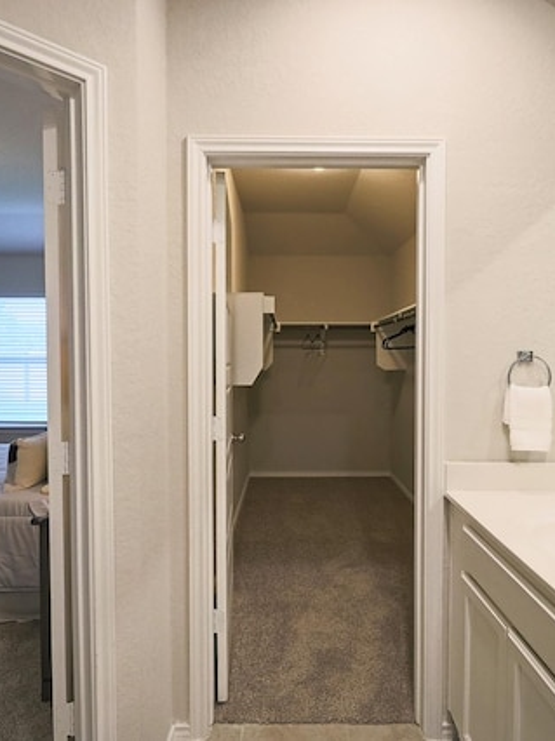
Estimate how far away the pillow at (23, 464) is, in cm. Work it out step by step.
Opposite edges: (26, 436), (26, 488)
Real size ≈ 29.1 cm
Size in the image = 488 − 436 = 52 px
Focal length ≈ 420 px
Distance from the camera = focal length × real size / size in the image = 420 × 29.1 / 52 = 235.0 cm
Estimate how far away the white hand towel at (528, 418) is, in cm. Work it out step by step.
Opposite edges: (528, 385), (528, 452)
Real size ≈ 23.6 cm
Size in the image = 452 − 385 = 67 px
Distance from the camera = focal length × real size / size in the image = 420 × 23.6 / 67 = 147.9 cm
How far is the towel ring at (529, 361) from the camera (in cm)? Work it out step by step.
Opposite edges: (506, 371), (552, 371)
Real size ≈ 16.5 cm
Size in the image = 552 − 506 = 46 px
Distance from the camera = focal length × real size / size in the image = 420 × 16.5 / 46 = 150.7 cm
